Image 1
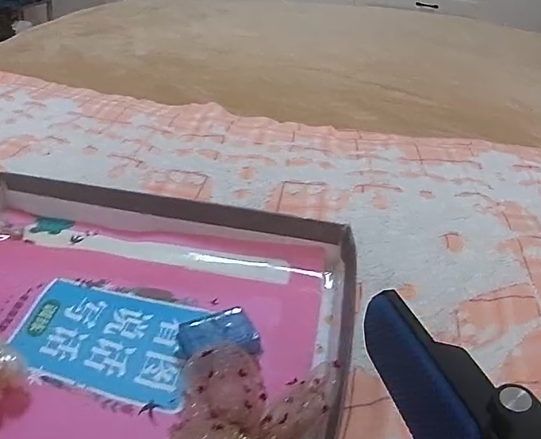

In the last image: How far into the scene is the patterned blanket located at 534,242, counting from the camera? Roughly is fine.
16 inches
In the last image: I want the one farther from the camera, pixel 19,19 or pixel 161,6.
pixel 19,19
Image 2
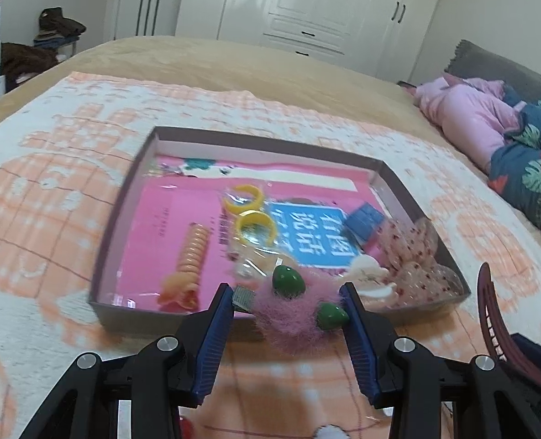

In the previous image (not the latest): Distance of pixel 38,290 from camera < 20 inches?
yes
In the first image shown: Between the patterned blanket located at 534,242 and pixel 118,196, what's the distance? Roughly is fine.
15 inches
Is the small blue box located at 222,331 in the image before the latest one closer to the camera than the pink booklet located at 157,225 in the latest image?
no
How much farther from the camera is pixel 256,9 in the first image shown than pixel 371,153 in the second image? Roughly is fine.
37 inches
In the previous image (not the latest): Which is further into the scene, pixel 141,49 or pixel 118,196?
pixel 141,49
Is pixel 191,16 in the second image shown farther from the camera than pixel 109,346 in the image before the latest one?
yes
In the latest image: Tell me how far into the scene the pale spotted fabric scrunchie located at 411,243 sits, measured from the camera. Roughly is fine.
10 inches
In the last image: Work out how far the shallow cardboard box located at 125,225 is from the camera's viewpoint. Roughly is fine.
8 inches
